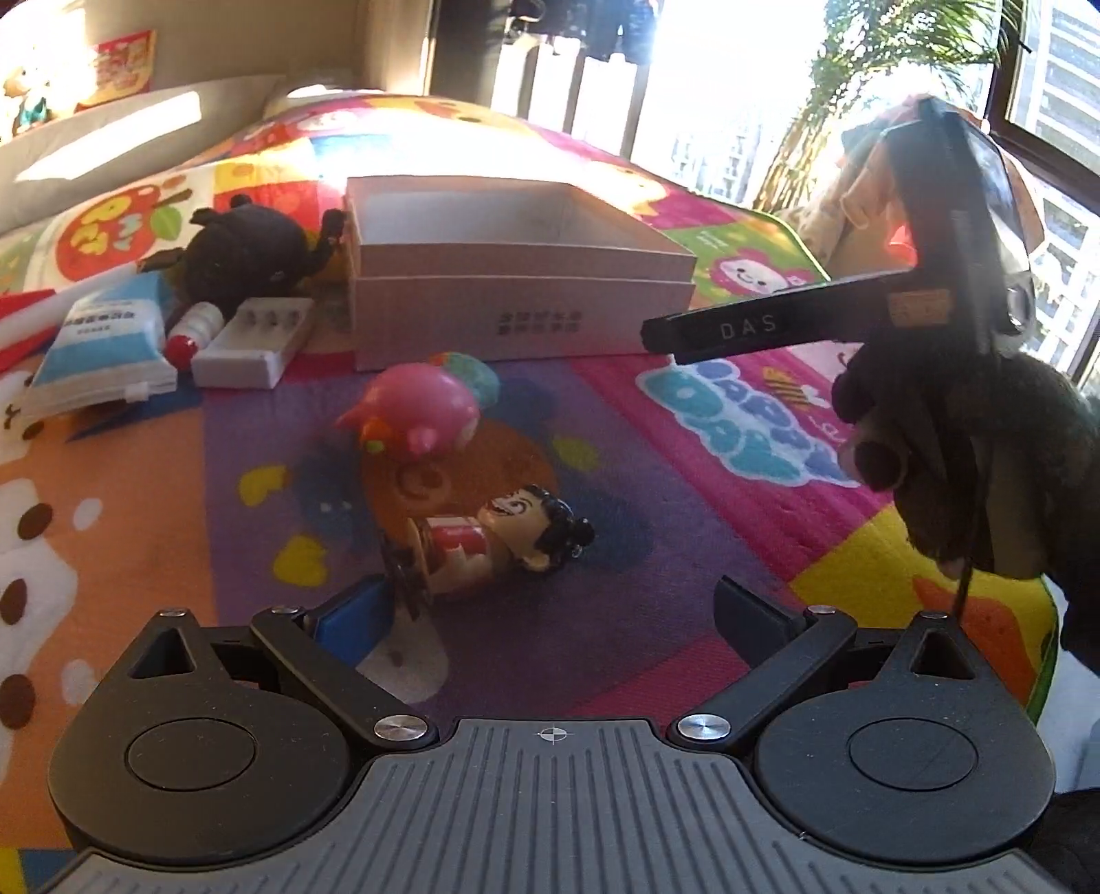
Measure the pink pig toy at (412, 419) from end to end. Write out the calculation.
Actual size ≈ 4.0 cm
Edges: (384, 452), (451, 375)
Size in pixels = √((451 − 384)² + (452 − 375)²) = 102 px
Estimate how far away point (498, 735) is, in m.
0.060
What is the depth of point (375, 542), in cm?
17.1
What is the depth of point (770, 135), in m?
1.704
